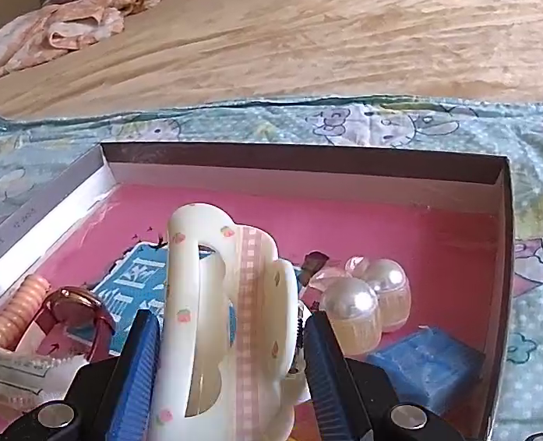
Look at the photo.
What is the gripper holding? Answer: It is holding a cream hair clip with small strawberry prints.
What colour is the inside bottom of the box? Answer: Deep pink
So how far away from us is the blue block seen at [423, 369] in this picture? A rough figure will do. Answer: 15cm.
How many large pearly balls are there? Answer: There are two large pearly balls.
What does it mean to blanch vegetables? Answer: Boil briefly, then chill quickly
